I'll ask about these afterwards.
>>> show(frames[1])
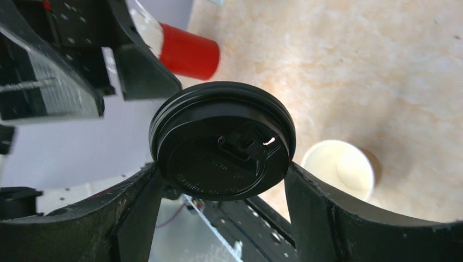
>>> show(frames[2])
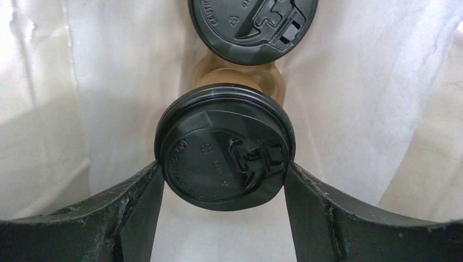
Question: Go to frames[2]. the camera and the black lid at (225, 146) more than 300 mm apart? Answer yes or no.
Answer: No.

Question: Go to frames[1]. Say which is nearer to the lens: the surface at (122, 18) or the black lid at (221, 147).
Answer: The black lid at (221, 147).

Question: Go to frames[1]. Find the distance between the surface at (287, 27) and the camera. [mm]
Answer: 445 mm.

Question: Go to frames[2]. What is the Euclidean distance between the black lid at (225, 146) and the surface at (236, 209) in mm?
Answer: 47 mm.

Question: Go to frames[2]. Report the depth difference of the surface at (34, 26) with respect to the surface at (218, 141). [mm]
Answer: 67 mm.

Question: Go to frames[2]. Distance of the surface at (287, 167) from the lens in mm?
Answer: 139 mm.

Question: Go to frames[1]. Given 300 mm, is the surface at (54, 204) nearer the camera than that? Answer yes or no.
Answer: No.

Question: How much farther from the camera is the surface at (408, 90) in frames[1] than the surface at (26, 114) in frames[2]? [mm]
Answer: 86 mm.

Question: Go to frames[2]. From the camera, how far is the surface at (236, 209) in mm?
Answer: 152 mm.

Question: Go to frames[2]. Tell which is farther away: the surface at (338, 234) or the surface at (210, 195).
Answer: The surface at (210, 195).

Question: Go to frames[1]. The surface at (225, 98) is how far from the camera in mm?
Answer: 120 mm.

